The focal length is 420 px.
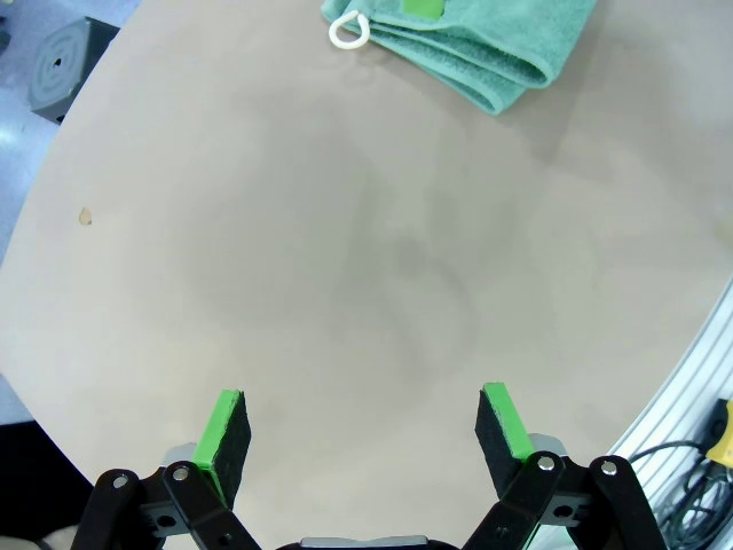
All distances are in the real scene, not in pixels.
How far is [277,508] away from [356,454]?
3.79 inches

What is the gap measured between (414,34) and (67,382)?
45.5 cm

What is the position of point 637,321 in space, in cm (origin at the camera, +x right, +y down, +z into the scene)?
(21.4, 3.1, 27.8)

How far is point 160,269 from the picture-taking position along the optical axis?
1.050 ft

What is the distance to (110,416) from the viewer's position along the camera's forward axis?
1.121 feet

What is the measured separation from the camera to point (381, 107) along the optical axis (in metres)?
0.29

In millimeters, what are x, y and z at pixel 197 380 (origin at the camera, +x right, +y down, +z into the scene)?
(-142, 84, 324)

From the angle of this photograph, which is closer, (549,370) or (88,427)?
(549,370)

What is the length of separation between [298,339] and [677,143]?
0.35 meters

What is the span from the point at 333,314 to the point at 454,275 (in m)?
0.09

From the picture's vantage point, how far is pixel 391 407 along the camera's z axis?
30.6 cm

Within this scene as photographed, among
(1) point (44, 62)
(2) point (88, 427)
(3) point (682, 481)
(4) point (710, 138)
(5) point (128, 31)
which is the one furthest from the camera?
(1) point (44, 62)

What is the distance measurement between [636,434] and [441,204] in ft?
1.28

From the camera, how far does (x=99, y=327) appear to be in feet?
1.10

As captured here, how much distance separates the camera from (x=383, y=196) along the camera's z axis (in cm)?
29.4

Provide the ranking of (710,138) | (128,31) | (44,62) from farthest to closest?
(44,62) > (128,31) > (710,138)

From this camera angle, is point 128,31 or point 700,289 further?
point 128,31

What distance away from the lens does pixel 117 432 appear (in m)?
0.34

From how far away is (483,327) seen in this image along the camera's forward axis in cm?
29.3

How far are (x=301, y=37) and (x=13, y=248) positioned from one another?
381mm

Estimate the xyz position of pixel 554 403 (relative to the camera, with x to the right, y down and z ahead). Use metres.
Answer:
(0.147, 0.095, 0.291)

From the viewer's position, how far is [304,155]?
29.8cm
